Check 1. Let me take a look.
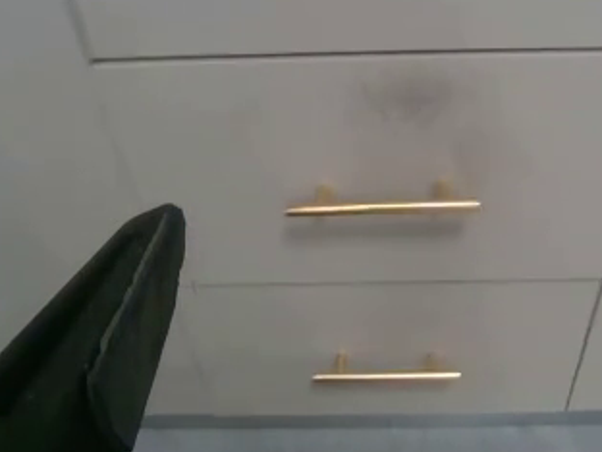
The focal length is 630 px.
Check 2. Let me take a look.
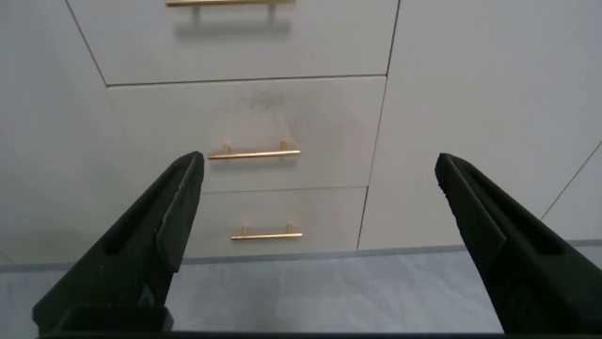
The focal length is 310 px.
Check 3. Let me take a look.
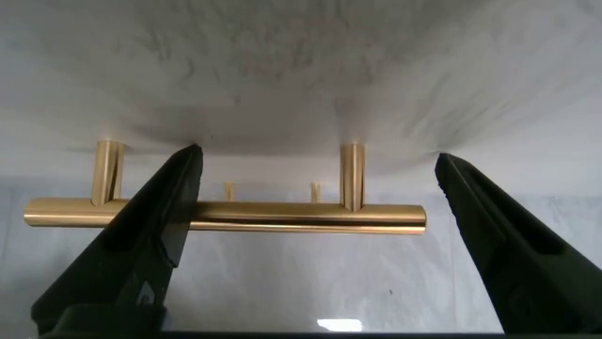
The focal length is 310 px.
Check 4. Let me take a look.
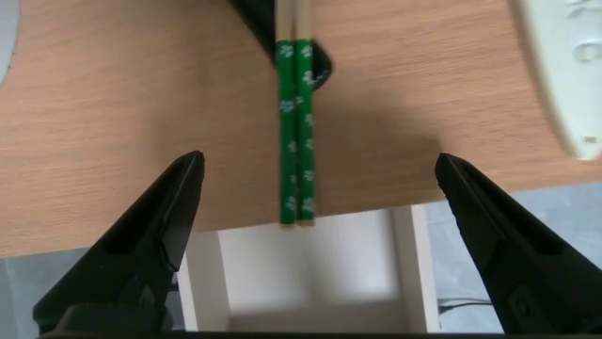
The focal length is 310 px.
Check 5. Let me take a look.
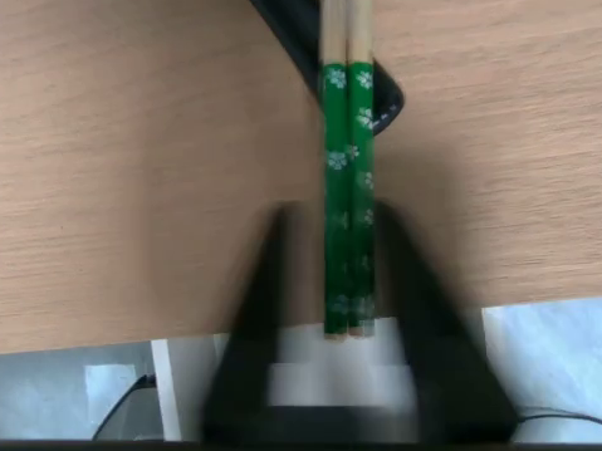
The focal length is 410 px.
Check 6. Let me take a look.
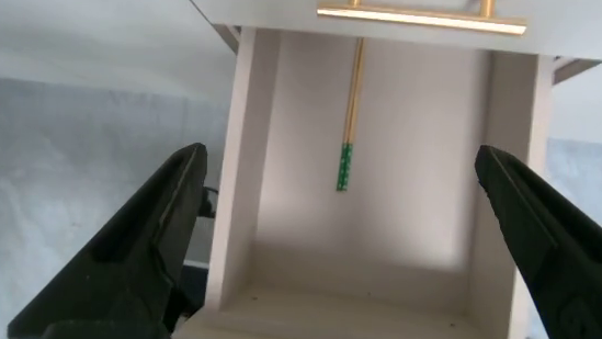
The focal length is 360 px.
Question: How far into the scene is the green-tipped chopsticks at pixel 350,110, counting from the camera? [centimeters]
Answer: The green-tipped chopsticks at pixel 350,110 sits about 48.2cm away.

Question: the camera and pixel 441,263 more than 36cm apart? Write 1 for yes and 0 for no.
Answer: 1

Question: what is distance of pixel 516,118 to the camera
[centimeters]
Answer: 38.5cm, roughly.

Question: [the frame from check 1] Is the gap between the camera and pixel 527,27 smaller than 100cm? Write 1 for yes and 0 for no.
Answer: 1

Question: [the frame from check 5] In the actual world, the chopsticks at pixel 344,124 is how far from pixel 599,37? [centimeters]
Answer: They're about 9.0cm apart.

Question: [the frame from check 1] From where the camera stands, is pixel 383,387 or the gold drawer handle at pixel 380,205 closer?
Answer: The gold drawer handle at pixel 380,205, it seems.

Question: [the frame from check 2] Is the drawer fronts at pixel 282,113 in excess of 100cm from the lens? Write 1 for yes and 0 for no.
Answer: 0

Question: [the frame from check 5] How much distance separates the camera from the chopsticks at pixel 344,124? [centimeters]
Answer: It's about 10.8cm away.

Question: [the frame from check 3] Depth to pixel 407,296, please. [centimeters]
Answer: Roughly 51.4cm from the viewpoint.

